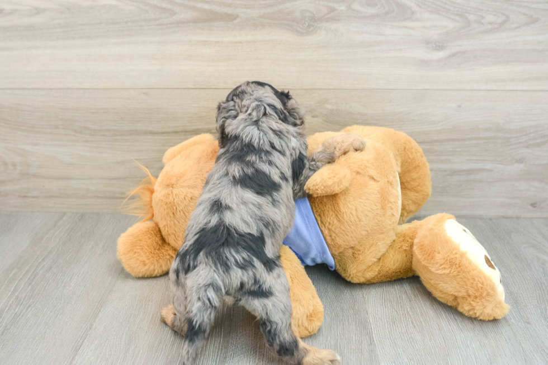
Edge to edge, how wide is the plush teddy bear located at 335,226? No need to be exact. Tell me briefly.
My estimate is 0.26 meters.
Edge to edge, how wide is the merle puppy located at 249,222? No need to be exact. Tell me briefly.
My estimate is 0.11 meters.
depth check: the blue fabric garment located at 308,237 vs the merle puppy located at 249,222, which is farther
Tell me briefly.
The blue fabric garment lies farther out.
